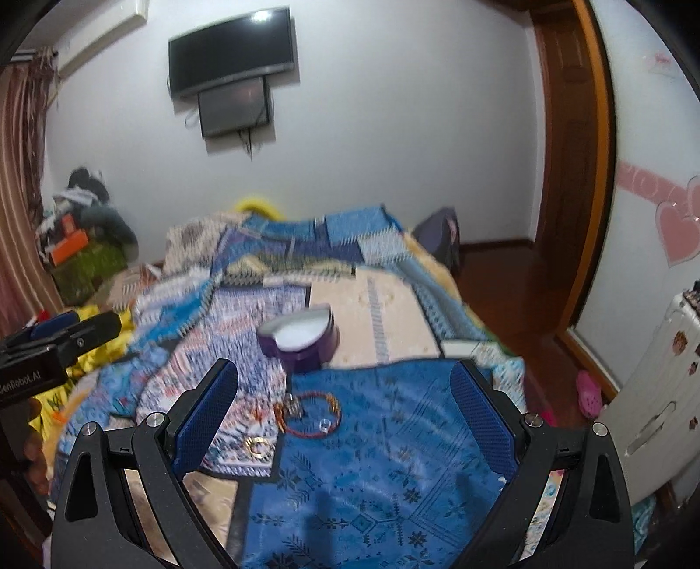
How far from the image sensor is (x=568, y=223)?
1315mm

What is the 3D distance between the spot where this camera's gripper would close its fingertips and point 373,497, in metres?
0.123

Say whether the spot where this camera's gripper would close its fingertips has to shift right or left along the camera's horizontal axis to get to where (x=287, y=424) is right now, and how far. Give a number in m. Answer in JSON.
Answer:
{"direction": "left", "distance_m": 0.051}

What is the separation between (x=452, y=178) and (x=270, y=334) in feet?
5.384

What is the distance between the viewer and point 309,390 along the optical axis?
0.263 m

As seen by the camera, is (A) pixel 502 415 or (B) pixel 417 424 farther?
(B) pixel 417 424

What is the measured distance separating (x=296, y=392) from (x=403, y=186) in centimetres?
152.8

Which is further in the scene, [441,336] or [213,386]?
[441,336]

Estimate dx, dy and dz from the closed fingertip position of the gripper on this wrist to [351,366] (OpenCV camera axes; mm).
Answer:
(10, 47, 159)

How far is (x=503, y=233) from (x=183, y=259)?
206.8 centimetres

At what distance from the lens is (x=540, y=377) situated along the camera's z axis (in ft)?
2.795

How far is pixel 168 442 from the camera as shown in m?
0.062

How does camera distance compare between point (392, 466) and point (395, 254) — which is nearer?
point (392, 466)

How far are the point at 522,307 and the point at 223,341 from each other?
1482 millimetres

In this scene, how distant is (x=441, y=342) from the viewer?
0.991 feet

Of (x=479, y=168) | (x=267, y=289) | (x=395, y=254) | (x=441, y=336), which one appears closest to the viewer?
(x=441, y=336)

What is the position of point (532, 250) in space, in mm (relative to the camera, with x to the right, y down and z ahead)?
(1561, -321, 1789)

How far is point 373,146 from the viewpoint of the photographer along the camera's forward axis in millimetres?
1394

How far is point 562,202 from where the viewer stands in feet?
4.362

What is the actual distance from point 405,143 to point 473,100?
0.594 metres

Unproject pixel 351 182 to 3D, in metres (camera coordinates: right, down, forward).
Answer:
(0.064, -0.624, 1.498)

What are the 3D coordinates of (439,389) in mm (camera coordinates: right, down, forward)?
(90, 91, 223)

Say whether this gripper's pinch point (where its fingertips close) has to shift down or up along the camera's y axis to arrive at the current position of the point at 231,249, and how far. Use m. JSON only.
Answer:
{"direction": "up", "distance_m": 0.143}

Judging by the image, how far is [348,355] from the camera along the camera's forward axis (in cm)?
30.6

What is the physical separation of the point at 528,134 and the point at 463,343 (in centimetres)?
202.6

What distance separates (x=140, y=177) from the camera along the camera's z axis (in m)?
1.261

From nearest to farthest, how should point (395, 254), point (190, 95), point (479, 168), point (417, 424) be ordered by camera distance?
point (417, 424)
point (395, 254)
point (190, 95)
point (479, 168)
